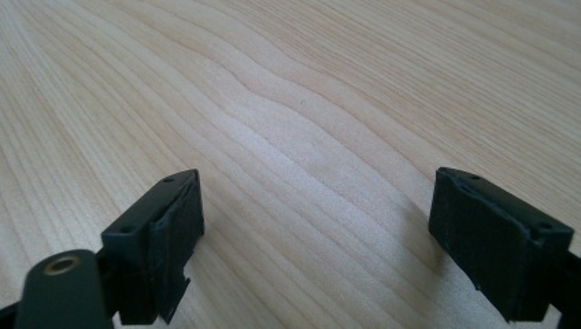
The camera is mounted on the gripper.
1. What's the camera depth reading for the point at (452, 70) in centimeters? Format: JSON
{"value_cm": 13.9}
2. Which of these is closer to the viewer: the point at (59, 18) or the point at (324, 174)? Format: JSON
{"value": "point at (324, 174)"}
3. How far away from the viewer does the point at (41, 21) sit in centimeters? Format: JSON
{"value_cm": 15.6}
